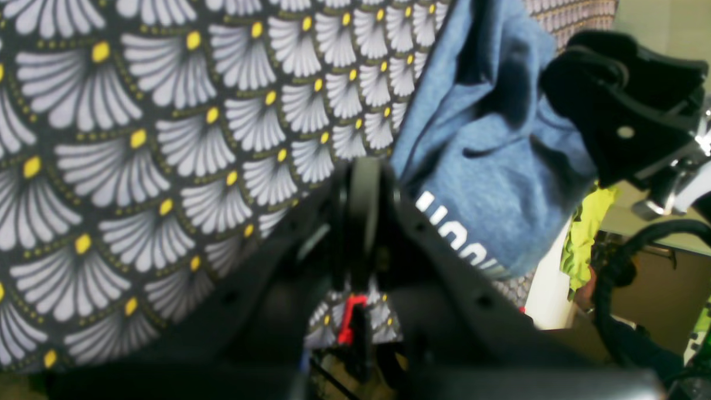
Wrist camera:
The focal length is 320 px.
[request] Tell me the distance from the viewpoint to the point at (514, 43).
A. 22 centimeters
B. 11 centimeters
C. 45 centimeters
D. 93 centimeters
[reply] A.
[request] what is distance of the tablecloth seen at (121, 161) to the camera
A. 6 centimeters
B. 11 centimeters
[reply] B.
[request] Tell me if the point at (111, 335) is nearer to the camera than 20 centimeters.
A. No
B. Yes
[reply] B.
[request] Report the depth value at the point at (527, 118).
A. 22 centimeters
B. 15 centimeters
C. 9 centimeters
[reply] A.
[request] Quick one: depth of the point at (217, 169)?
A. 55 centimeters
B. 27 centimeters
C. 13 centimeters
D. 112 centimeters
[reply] C.
